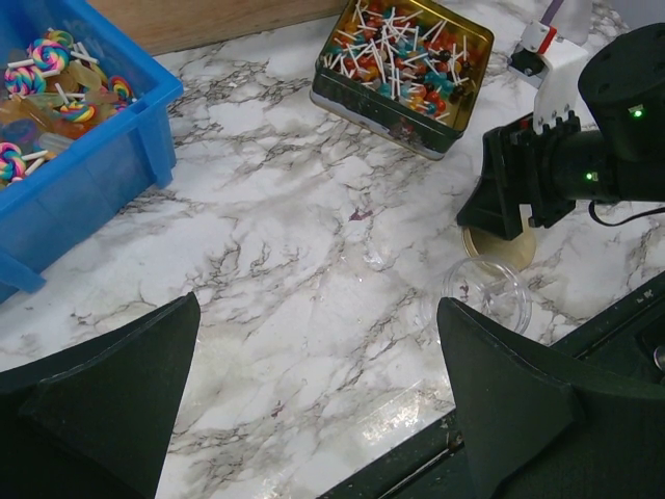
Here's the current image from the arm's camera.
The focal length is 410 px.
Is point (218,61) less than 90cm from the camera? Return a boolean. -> true
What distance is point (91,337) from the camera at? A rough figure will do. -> 33cm
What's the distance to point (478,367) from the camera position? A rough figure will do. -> 11cm
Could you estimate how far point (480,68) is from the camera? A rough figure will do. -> 47cm
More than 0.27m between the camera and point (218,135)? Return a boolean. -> true
